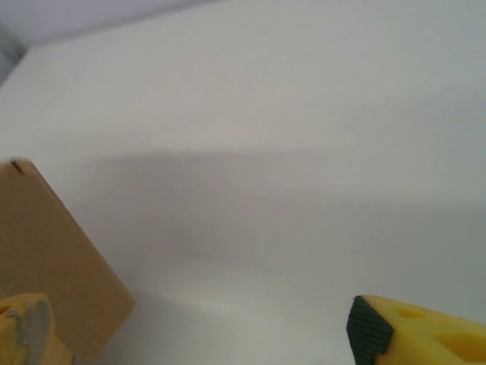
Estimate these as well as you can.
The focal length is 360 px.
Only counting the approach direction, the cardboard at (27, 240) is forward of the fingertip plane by 9cm.
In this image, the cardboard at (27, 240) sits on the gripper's left.
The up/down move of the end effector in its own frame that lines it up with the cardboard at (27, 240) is 4cm down.
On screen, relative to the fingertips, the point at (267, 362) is lower.
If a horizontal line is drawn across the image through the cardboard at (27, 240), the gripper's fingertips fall below it.
